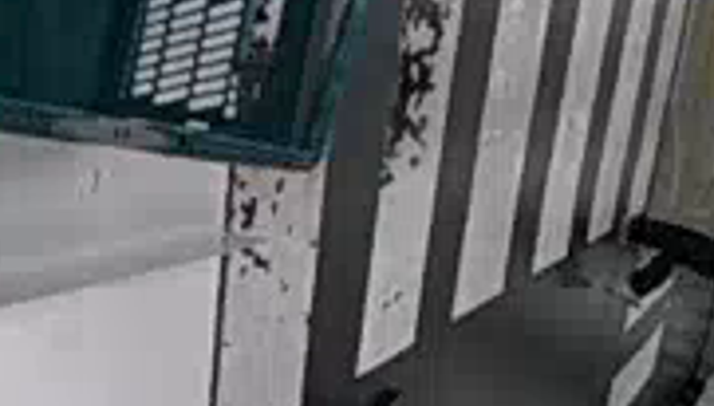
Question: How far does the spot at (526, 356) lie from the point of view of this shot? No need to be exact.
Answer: Around 4.4 m

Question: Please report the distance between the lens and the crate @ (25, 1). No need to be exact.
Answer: Around 0.5 m

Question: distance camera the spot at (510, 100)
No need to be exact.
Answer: Around 3.4 m

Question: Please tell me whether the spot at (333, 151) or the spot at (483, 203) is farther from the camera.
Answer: The spot at (483, 203)

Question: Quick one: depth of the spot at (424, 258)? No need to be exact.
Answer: Around 3.0 m

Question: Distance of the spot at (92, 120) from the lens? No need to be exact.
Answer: Around 0.3 m

